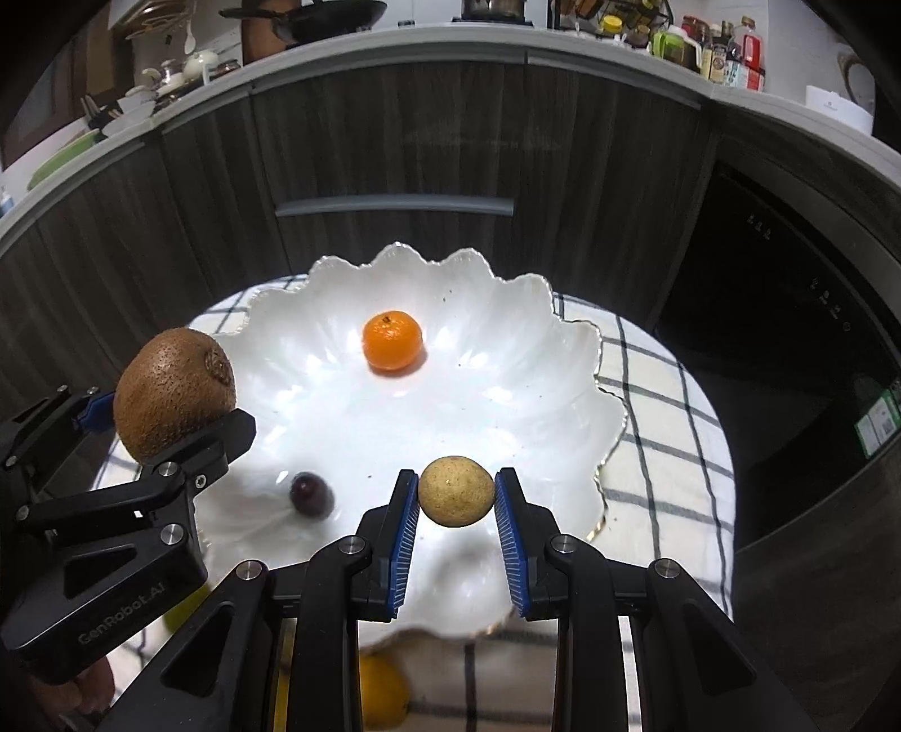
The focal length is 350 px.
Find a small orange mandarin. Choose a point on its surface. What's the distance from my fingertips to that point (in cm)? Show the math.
Where the fingertips would meet: pixel (459, 484), depth: about 12.9 cm
Small orange mandarin: pixel (393, 339), depth: about 25.3 cm
Forward = object depth - fingertip depth = 25.3 - 12.9 = 12.4 cm
Right of the fingertips: about -4.8 cm
Down from the fingertips: about -7.2 cm
Straight-line distance = sqrt(forward^2 + right^2 + down^2) = sqrt(12.4^2 + (-4.8)^2 + (-7.2)^2) = 15.1 cm
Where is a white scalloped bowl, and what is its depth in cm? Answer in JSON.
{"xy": [507, 361], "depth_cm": 26.0}
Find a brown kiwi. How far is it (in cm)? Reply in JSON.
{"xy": [172, 392], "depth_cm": 9.4}
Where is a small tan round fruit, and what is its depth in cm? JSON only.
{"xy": [456, 491], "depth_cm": 10.4}
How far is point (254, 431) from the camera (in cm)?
12.4
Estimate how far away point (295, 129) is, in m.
0.542
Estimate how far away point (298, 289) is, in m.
0.264
